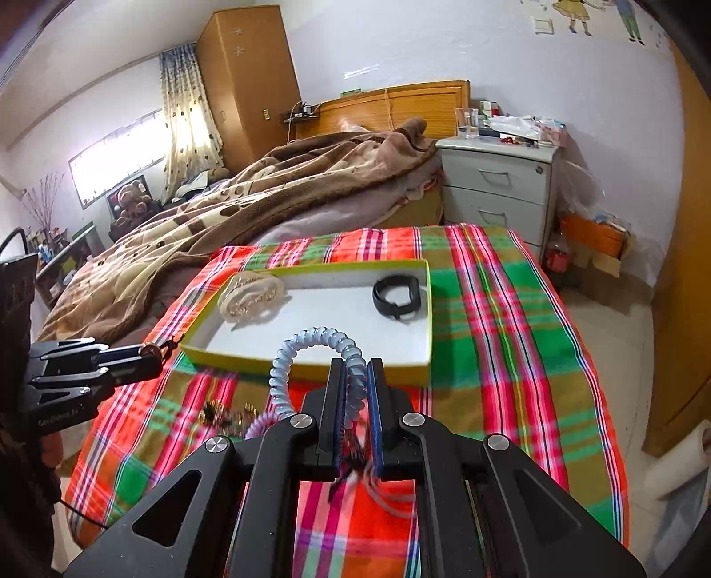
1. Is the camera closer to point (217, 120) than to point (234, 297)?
No
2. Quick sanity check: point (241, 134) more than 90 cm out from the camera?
Yes
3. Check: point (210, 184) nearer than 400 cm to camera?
Yes
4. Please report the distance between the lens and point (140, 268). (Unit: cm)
68.7 cm
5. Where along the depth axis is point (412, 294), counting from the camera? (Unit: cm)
28.9 cm
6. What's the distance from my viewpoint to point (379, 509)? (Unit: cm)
14.7 cm
